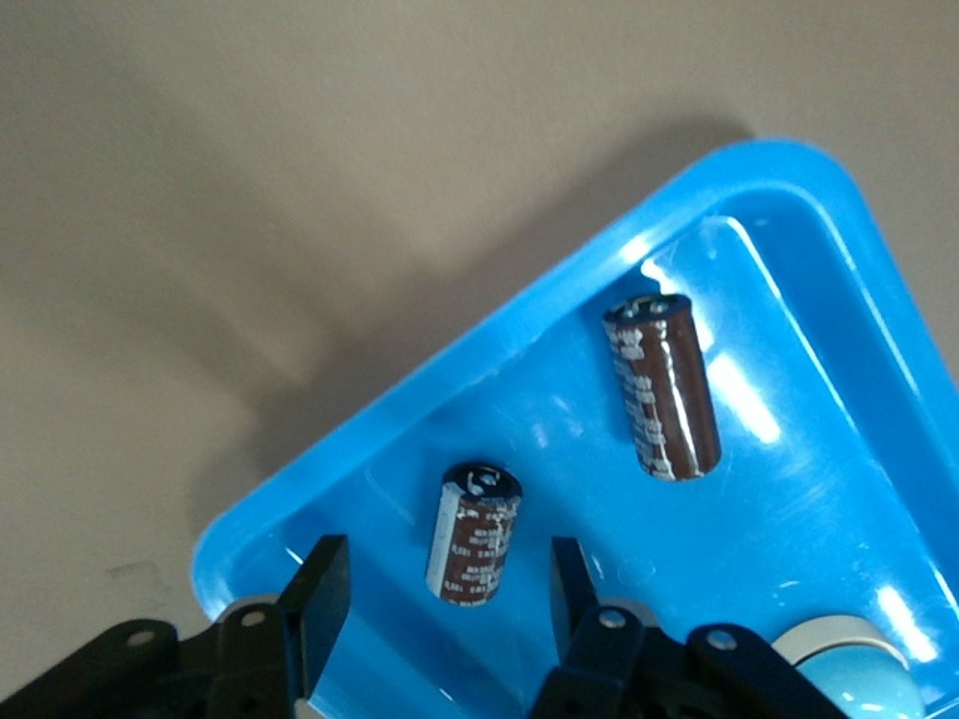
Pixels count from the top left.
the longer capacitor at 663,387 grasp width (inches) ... 1
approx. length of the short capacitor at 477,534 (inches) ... 2
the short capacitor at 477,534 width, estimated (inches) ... 1
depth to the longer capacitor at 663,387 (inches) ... 8
